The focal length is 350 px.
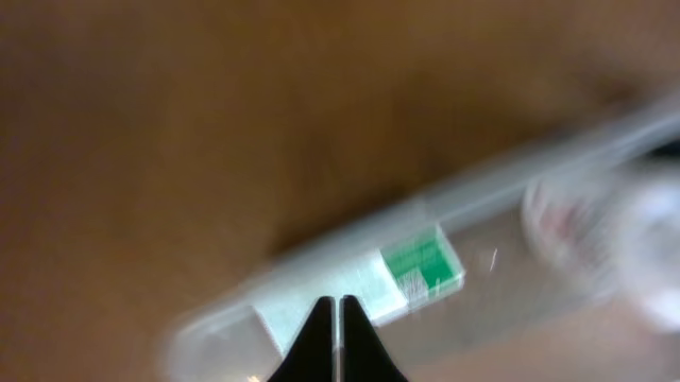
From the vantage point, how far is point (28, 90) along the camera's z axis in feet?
0.810

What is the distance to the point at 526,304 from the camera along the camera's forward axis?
0.756 ft

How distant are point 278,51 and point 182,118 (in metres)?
0.082

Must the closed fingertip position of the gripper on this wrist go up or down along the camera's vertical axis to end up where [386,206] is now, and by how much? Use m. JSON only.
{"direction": "up", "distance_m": 0.024}

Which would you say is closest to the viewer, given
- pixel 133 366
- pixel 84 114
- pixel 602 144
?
pixel 602 144

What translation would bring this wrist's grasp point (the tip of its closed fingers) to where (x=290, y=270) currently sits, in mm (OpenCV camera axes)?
(-35, 22, 148)

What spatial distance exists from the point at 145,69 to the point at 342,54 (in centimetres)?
13.8

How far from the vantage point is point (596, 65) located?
208mm

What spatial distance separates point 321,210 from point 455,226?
0.294 feet

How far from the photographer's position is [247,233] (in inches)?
9.60

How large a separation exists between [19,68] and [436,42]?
0.292 metres

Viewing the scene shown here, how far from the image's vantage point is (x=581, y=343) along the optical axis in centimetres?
23.1

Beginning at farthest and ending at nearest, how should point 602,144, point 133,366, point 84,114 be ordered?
1. point 133,366
2. point 84,114
3. point 602,144

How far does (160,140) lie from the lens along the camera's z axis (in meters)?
0.242

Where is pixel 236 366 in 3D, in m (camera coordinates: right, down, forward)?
(-0.079, 0.131, 0.257)

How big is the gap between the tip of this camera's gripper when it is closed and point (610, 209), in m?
0.116

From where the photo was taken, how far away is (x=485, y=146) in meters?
0.220

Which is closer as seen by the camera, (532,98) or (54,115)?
(532,98)

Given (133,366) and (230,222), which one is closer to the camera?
(230,222)

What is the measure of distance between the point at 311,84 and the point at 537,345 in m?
0.233

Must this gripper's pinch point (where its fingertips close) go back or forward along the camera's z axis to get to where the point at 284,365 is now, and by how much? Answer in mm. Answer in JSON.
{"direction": "back", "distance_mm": 35}

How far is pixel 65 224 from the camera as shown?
256mm

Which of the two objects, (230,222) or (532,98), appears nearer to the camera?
(532,98)

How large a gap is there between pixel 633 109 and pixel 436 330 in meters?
0.188

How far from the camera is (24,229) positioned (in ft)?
0.853

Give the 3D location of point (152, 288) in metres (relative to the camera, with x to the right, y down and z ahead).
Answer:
(-0.142, 0.072, 0.256)

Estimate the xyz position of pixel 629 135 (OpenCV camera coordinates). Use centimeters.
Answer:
(17.7, -3.5, 21.0)
